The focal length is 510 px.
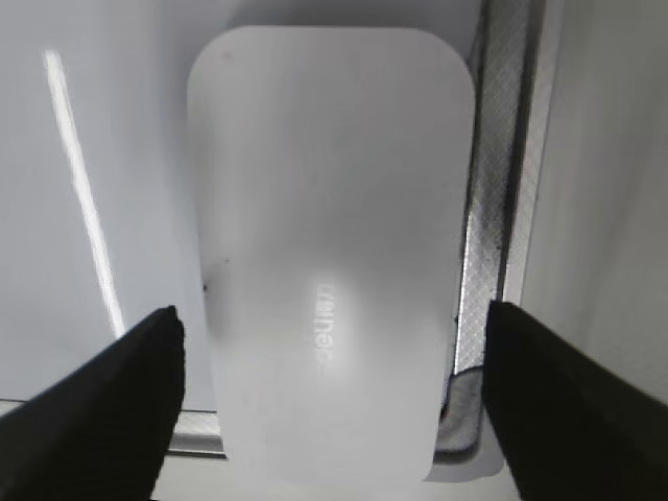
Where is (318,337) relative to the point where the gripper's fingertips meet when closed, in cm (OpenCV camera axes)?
(-0.3, 0.2, 1.2)

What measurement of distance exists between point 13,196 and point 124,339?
0.092 meters

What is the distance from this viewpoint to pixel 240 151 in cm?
11.7

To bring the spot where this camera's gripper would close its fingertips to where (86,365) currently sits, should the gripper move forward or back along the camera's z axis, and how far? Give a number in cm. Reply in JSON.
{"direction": "back", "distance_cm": 3.0}

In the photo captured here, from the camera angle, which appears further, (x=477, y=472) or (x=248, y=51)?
(x=477, y=472)

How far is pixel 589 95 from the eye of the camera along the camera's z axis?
141 mm

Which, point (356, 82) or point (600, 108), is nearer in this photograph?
point (356, 82)

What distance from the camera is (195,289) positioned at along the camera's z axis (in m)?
0.170

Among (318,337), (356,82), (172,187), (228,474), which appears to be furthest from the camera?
(228,474)

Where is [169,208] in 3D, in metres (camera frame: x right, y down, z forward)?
(-0.052, -0.007, 0.159)

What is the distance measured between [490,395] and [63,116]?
13.8 cm

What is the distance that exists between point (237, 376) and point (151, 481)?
4.0cm

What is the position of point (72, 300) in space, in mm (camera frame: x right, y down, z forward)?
(-90, 24, 176)

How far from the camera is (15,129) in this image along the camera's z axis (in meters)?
0.153

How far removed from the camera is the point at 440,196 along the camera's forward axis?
4.63 inches

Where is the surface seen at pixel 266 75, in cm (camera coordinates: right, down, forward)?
(-1.5, -3.4, 11.2)

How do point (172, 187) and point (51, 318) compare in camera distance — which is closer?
point (172, 187)

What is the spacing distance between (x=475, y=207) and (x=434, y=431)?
6.5 centimetres

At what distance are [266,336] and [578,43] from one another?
11.2 centimetres

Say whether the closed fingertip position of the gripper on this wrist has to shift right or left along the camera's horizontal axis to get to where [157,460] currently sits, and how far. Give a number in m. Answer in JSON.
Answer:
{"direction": "left", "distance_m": 0.035}

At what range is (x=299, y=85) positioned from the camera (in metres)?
0.112

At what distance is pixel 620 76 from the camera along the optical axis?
5.42 inches

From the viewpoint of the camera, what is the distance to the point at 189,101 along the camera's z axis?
11.8cm

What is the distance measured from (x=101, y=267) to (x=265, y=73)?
9.7 cm

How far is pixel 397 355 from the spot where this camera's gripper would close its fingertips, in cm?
2.3

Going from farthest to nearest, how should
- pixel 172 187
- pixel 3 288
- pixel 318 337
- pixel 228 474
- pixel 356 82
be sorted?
1. pixel 228 474
2. pixel 3 288
3. pixel 172 187
4. pixel 318 337
5. pixel 356 82

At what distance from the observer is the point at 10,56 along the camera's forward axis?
5.69 inches
